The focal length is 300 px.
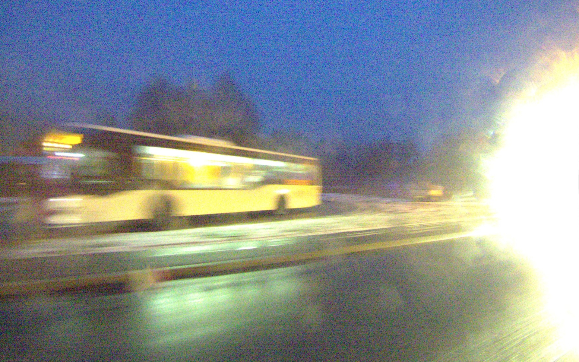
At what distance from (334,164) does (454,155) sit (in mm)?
14786

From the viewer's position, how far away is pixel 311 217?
10660 millimetres

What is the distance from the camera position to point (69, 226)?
8.37 m

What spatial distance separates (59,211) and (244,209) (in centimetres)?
632

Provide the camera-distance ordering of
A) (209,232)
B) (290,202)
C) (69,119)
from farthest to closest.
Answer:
(290,202)
(69,119)
(209,232)

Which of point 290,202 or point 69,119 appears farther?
point 290,202

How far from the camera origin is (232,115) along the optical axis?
19496 millimetres

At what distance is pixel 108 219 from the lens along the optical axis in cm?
865

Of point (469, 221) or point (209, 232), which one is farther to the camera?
point (469, 221)

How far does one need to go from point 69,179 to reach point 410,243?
30.0ft

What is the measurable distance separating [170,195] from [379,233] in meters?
6.90

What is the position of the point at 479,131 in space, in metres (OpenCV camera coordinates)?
(25.15, -6.61, 39.76)

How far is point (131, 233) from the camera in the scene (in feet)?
23.9

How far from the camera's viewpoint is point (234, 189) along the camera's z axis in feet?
40.2

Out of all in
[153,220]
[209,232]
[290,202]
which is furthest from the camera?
[290,202]

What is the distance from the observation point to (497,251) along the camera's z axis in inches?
259

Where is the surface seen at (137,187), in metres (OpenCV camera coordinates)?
(-4.81, 0.13, 9.25)

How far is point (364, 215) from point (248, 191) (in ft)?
16.3

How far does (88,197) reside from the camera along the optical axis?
8.24 meters

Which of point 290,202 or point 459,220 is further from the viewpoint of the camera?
point 290,202

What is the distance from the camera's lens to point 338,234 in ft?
25.3

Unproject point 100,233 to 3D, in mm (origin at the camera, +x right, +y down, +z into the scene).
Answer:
(-4596, 1166, 7155)

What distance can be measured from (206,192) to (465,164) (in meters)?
31.1
